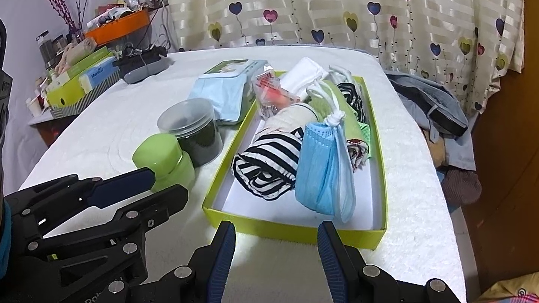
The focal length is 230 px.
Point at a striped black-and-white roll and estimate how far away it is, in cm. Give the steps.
Position in the image: (264, 169)
Edge pixels: (260, 196), (270, 132)
Span in pixels = sqrt((270 - 260)**2 + (196 - 132)**2) = 65 px
Real span ~ 6.1 cm
Depth = focal length * real span / span in pixels = 230 * 6.1 / 65 = 21.6 cm
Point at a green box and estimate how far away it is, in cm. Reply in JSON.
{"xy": [360, 238], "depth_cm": 16.5}
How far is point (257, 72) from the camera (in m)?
0.329
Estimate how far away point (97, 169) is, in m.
0.285
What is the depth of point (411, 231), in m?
0.184
